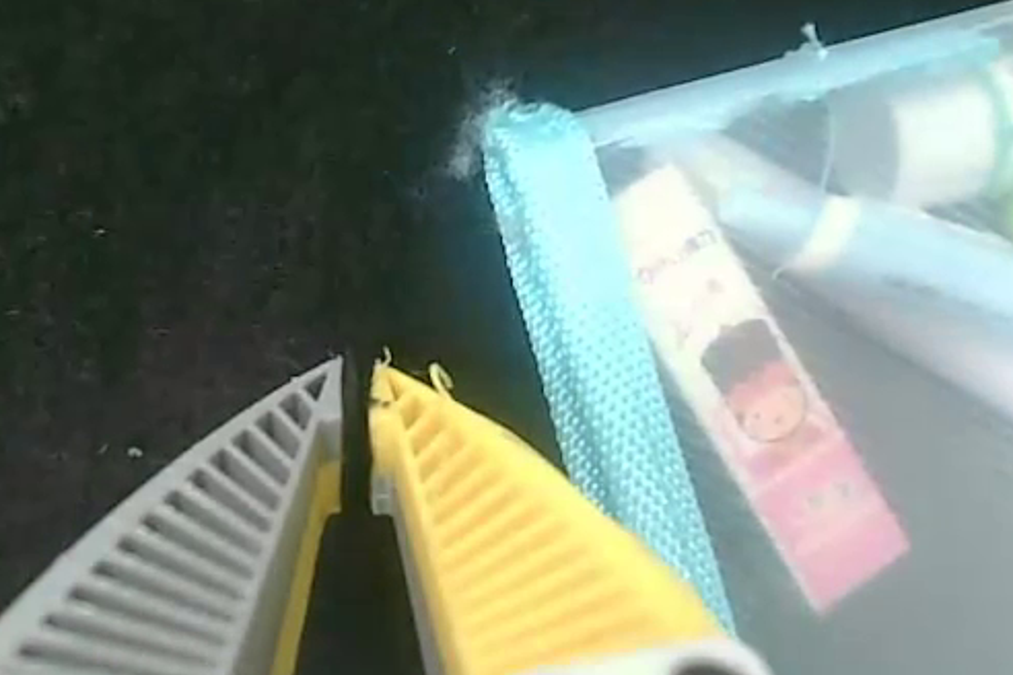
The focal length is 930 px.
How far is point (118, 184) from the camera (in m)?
0.134
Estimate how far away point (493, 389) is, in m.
0.135
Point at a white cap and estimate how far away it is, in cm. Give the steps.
Location: (917, 145)
Edge pixels: (832, 150), (998, 136)
Apparent size = sqrt((998 - 832)**2 + (150 - 136)**2) = 167 px
Physical size ~ 2.4 cm
Depth = focal length * physical size / apparent size = 930 * 2.4 / 167 = 13.4 cm
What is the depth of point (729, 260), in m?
0.134
